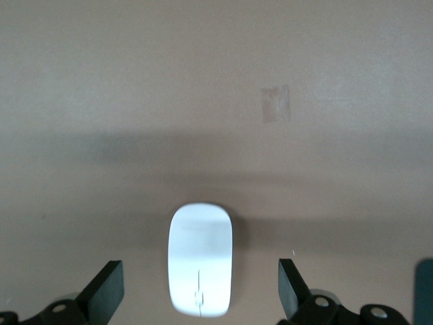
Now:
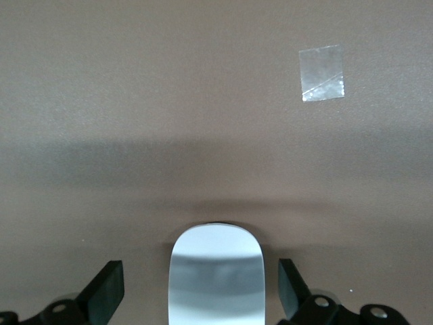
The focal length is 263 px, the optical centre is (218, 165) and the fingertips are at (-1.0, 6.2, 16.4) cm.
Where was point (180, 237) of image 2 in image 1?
[177, 212]
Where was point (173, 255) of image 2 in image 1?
[171, 223]
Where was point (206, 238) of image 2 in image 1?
[195, 213]
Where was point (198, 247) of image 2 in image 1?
[190, 218]
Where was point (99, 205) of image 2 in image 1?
[116, 182]
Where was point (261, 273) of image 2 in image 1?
[229, 235]
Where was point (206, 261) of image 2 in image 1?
[194, 227]
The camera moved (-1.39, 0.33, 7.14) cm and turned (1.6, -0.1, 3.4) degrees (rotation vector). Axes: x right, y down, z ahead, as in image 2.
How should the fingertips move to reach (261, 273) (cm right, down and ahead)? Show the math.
Match in image 1: (229, 235)
Lens distortion: small
With the camera's turn undone = (229, 235) rotated by (-1.6, 0.1, -3.4) degrees = (234, 242)
Disparity in y = 242 - 273 = -31 px
Pixels from centre = 242 - 165 = 77 px
Depth = (focal length × move down - pixels from centre × move ahead) / disparity = (263 × 0.33 - 77 × 7.14) / (-31) = (86.79 - 549.78) / (-31) = -462.99 / (-31) = 14.9 cm
Right of the camera = (x - centre x) × depth / focal length = (261 - 218) × 14.9 / 263 = 2.4 cm
Down from the camera = (y - centre y) × depth / focal length = (273 - 165) × 14.9 / 263 = 6.1 cm
Offset = (right, down, depth) - fingertips = (2.4, 6.1, 14.9) - (-1.0, 6.2, 16.4) = (3.4, -0.1, -1.5) cm
Would closing now pinch that exact spot? maybe
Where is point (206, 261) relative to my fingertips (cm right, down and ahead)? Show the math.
Match in image 1: (194, 227)
Lens distortion: small
With the camera's turn undone = (194, 227) rotated by (-1.6, 0.1, -3.4) degrees = (198, 236)
Disparity in y = 236 - 261 = -25 px
Pixels from centre = 236 - 165 = 71 px
Depth = (focal length × move down - pixels from centre × move ahead) / disparity = (263 × 0.33 - 71 × 7.14) / (-25) = (86.79 - 506.94) / (-25) = -420.15 / (-25) = 16.8 cm
Right of the camera = (x - centre x) × depth / focal length = (206 - 218) × 16.8 / 263 = -0.8 cm
Down from the camera = (y - centre y) × depth / focal length = (261 - 165) × 16.8 / 263 = 6.1 cm
Offset = (right, down, depth) - fingertips = (-0.8, 6.1, 16.8) - (-1.0, 6.2, 16.4) = (0.2, -0.1, 0.4) cm
Would closing now pinch that exact spot? yes
